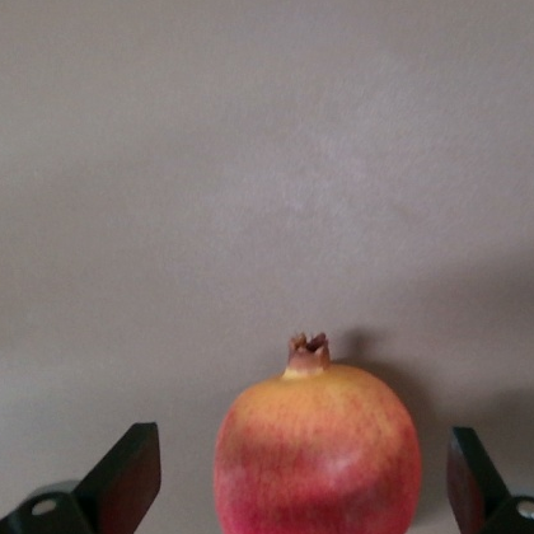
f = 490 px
Operator: Which way and how far, horizontally and vertically, to line the fingers up with the red-yellow pomegranate? Use mm. Positive means right and up.
Robot: 4, -1
Operator: Where along the depth axis is the red-yellow pomegranate, counting from the camera? Use mm.
Robot: 146
